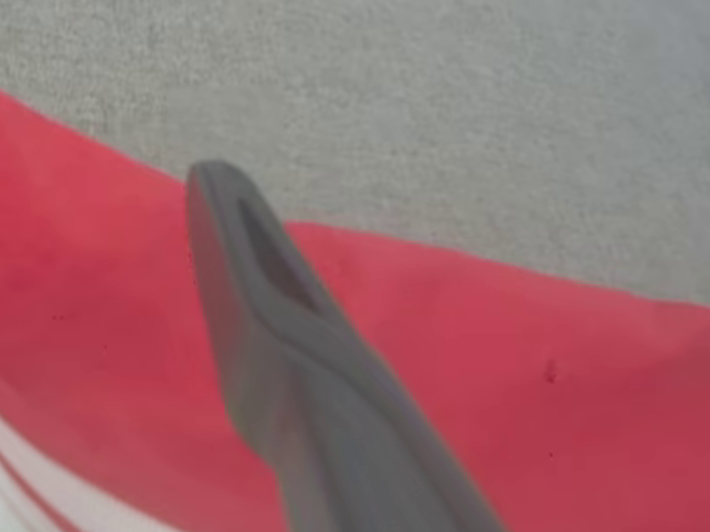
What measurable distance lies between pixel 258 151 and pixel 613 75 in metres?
0.177

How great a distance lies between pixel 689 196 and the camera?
34.3cm

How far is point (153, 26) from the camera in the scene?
0.232 metres

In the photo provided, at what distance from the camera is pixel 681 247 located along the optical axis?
0.323 metres

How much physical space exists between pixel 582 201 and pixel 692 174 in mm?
68

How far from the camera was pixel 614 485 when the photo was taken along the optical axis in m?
0.248

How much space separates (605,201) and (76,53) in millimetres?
174

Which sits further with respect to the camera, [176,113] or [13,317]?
[176,113]

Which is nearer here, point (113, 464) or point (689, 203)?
point (113, 464)

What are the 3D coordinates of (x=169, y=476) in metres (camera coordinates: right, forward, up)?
(-0.033, 0.169, -0.039)

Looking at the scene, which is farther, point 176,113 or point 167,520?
point 176,113

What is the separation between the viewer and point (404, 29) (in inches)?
11.76

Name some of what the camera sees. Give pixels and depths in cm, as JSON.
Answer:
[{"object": "garment", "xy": [520, 411], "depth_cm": 23.4}]

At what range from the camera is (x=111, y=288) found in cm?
17.1

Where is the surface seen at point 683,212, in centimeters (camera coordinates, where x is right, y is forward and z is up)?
(10.1, 33.5, 2.0)

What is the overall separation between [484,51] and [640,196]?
2.58 inches

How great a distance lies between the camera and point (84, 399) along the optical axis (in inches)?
6.44

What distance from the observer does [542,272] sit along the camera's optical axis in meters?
0.274
